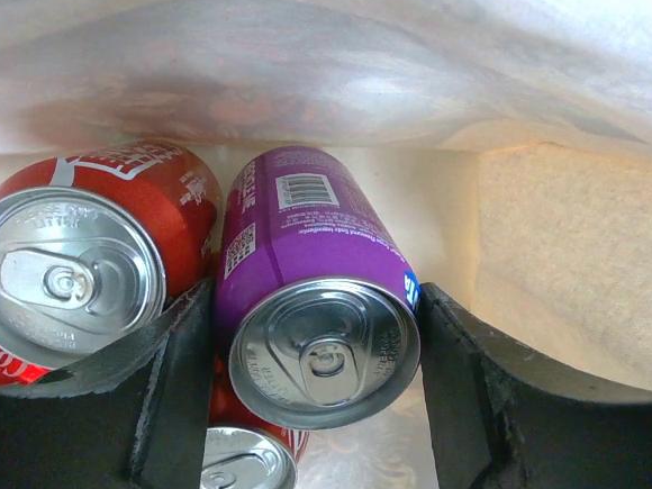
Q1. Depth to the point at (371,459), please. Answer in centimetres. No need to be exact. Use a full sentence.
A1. Looking through the camera, the point at (371,459) is about 20 cm away.

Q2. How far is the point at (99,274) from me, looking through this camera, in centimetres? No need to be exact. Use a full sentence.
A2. The distance between the lens and the point at (99,274) is 12 cm.

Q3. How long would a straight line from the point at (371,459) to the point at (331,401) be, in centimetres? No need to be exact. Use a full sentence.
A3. The vector from the point at (371,459) to the point at (331,401) has a length of 10 cm.

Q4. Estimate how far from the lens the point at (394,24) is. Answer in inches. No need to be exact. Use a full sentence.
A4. The point at (394,24) lies at roughly 3 in from the camera.

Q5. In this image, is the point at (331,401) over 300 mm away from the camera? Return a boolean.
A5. False

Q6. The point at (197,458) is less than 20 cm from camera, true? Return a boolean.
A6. True

